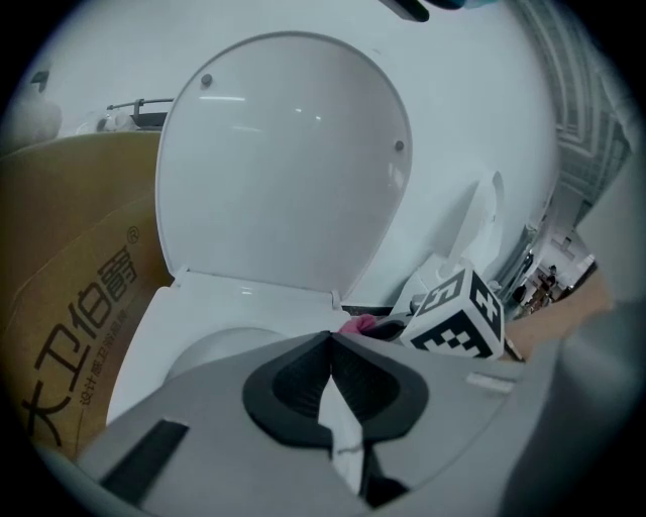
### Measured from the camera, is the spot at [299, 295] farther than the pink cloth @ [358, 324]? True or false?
True.

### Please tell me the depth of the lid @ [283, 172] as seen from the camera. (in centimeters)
18.1 cm from the camera.

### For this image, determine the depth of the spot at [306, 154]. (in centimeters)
Maybe 17.6 cm.

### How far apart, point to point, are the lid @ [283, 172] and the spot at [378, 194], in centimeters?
I get 14.3 cm.

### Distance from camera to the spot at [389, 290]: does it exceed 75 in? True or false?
False.

